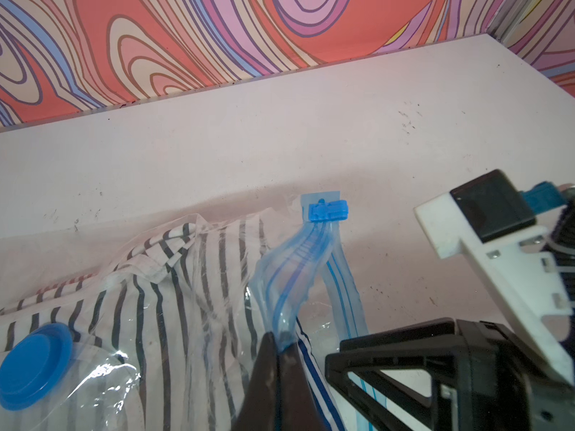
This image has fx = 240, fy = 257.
[request] Which one is farther, camera-wise: the surface at column 42, row 35 or the surface at column 525, row 242? Tell me briefly.
[reply] The surface at column 42, row 35, it's more distant.
[request] For the log: distance between the surface at column 359, row 55 and the surface at column 118, row 137? Tell me briefly.
[reply] I'd say 47.4 cm.
[request] What's the as-the-crow-flies distance from the surface at column 152, row 335 to the surface at column 36, row 94? Tell me briefly.
[reply] Roughly 43.4 cm in a straight line.
[request] Which of the two, the surface at column 152, row 335 or the surface at column 118, row 137, is further from the camera? Tell me briefly.
[reply] The surface at column 118, row 137 is deeper.
[request] Estimate the real-world distance between the surface at column 42, row 35 and the surface at column 501, row 343. Tell me briefly.
[reply] Just about 56.6 cm.
[request] depth check: the surface at column 501, row 343 beyond the surface at column 36, row 94? (yes/no)
[reply] No.
